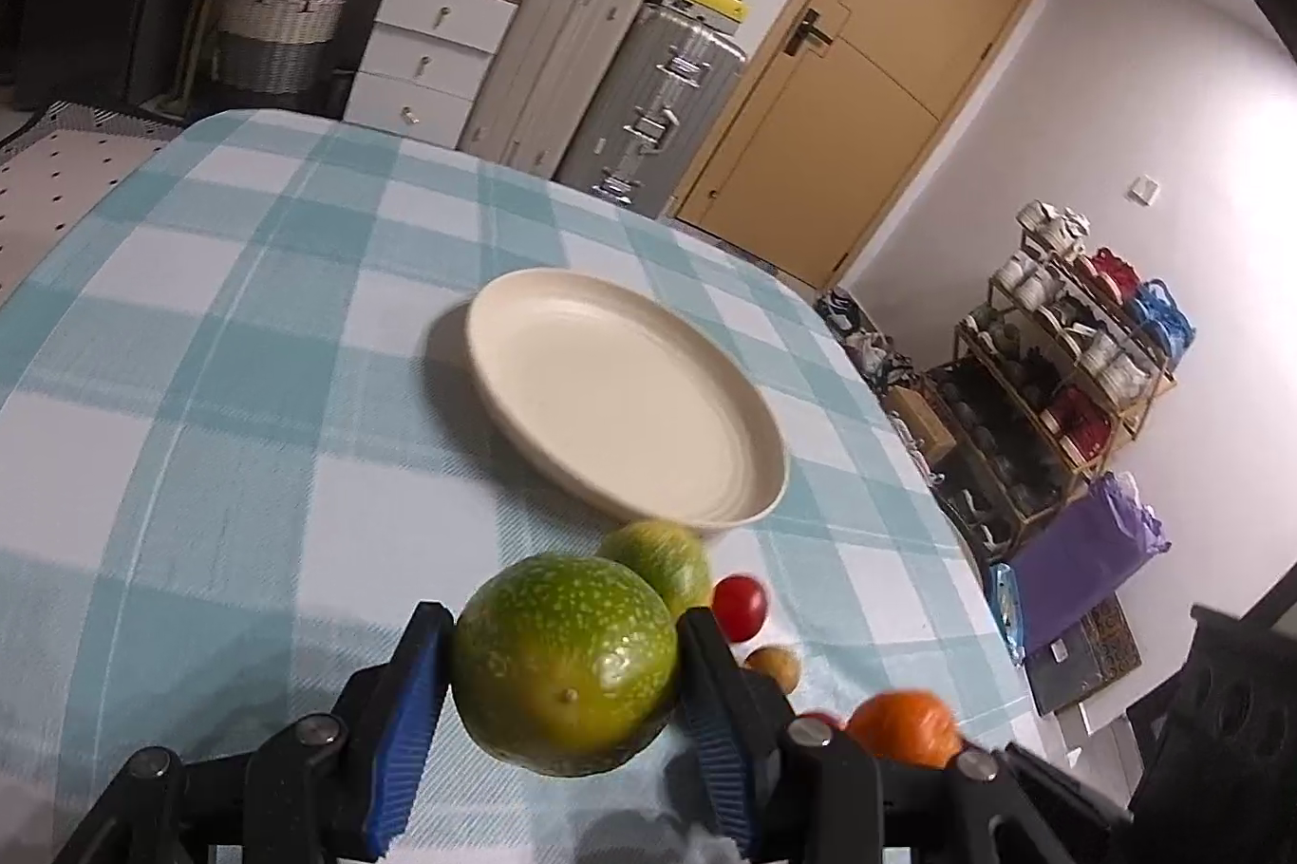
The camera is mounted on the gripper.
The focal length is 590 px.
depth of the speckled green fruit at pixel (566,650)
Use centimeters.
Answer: 10.2 centimeters.
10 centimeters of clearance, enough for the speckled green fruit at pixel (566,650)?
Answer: Yes.
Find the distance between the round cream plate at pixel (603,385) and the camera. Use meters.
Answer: 0.332 meters.
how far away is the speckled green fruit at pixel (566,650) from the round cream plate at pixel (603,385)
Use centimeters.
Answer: 24.4 centimeters.
